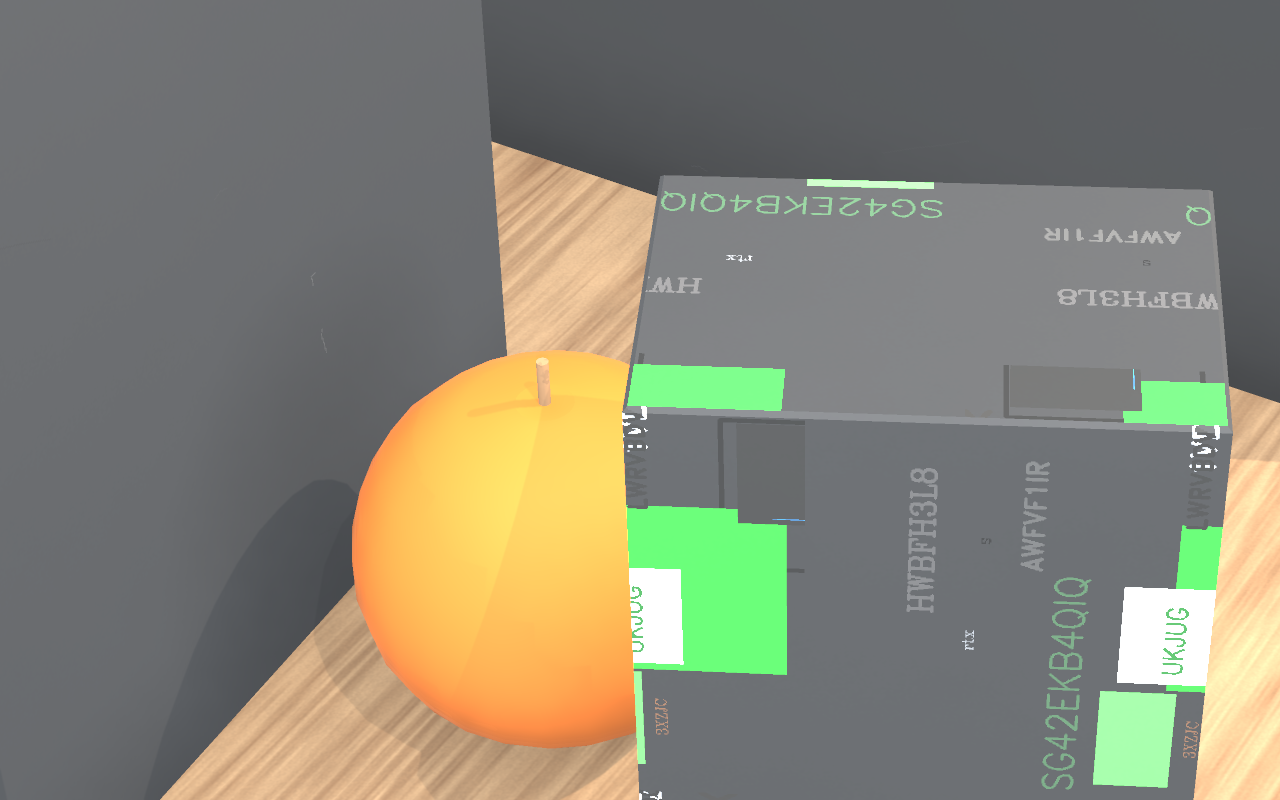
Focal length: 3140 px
Prompt: What's the camera's distance to pixel (497, 318)?
Response: Depth: 72.6 centimeters.

Prompt: Is the separation between pixel (469, 536) and the camera under 50 centimeters?
Response: nope

Prompt: please estimate depth for pixel (1, 422)
Response: 56.0 centimeters or so.

